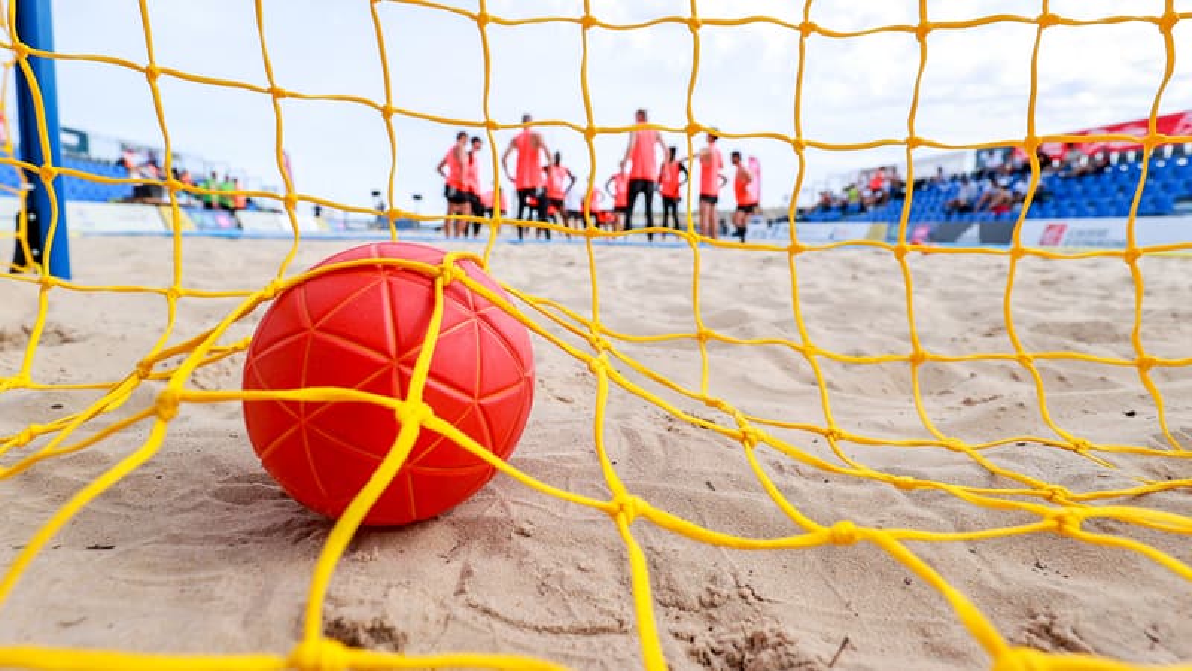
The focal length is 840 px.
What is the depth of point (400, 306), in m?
0.491
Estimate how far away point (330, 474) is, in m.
0.485
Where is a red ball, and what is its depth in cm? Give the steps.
Pixel: (383, 361)
Edge pixels: (246, 415), (532, 352)
Size in the image = sqrt((532 - 246)^2 + (415 - 352)^2) = 293 px
Actual size: about 17.0 cm
Distance = focal length * actual size / size in the image = 840 * 17.0 / 293 = 48.7 cm
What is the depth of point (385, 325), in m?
0.487
